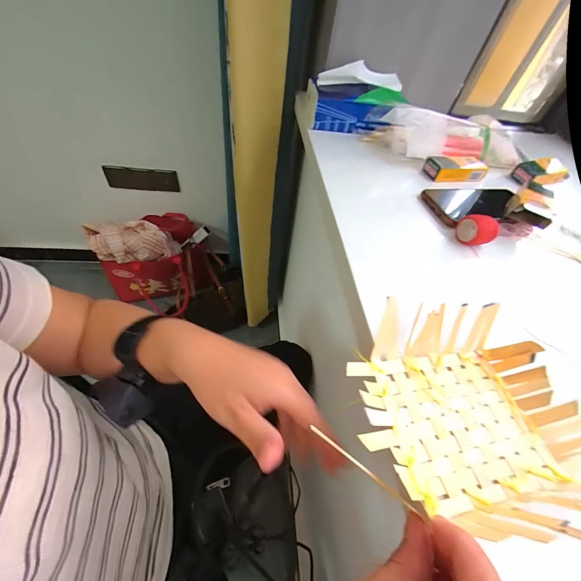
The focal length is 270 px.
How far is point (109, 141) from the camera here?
86.4 centimetres

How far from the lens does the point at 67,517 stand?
20.1cm

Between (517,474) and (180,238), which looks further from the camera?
(180,238)

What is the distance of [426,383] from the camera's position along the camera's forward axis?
0.215 m

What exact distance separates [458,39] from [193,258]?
0.935 m

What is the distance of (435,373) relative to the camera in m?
0.221

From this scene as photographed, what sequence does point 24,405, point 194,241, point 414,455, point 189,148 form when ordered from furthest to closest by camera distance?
point 194,241, point 189,148, point 24,405, point 414,455

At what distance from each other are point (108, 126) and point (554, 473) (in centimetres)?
113.2

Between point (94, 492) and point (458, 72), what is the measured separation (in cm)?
83.4

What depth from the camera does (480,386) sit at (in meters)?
0.220

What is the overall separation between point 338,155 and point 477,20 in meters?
0.318

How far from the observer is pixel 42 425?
0.206 meters

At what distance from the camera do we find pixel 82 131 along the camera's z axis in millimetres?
844

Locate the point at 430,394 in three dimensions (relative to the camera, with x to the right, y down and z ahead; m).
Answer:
(0.108, 0.081, 0.211)

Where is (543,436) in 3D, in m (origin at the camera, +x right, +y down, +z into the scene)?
(0.185, 0.107, 0.200)

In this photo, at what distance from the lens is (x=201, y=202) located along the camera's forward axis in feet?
3.573

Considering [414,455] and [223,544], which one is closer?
[414,455]

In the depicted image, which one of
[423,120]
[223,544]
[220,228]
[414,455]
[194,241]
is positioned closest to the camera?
[414,455]

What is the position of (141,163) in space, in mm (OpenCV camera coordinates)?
(-504, -431, 922)

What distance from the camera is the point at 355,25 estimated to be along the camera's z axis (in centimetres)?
45.6

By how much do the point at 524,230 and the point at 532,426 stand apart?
0.273 meters

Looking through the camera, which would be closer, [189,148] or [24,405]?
[24,405]

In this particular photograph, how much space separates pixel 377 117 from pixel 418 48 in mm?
174
